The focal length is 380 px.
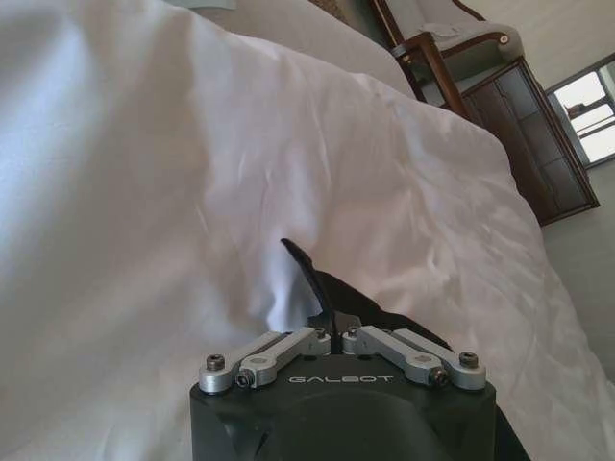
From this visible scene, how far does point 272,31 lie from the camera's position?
751mm

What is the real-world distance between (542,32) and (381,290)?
3354 millimetres

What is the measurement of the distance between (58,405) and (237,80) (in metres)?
0.20

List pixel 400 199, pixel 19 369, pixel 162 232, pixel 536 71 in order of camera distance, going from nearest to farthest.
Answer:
pixel 19 369, pixel 162 232, pixel 400 199, pixel 536 71

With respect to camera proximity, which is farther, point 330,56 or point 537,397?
point 330,56

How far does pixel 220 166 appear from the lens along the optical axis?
0.735 feet

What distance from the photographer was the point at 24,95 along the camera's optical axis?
5.54 inches

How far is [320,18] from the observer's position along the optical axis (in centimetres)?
101.1

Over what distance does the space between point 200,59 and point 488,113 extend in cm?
292.4

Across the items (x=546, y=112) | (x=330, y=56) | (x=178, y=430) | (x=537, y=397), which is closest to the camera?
(x=178, y=430)

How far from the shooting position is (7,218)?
13.2 cm

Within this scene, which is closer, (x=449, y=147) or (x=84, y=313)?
(x=84, y=313)

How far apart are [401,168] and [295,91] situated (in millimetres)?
249

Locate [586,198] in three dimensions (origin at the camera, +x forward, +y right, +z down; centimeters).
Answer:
(247.8, 182.1, -24.6)

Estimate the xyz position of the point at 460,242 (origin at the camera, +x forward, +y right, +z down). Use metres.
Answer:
(0.607, 0.242, 0.011)

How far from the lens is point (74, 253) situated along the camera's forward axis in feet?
0.49

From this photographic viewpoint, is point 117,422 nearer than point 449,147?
Yes

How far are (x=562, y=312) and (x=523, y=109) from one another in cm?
203.3

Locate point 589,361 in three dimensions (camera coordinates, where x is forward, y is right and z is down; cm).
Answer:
(116.2, 86.2, 38.9)

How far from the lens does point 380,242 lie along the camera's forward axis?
1.205 feet

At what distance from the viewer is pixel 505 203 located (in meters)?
1.03

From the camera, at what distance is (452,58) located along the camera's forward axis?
256.7 cm

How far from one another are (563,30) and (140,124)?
3494mm
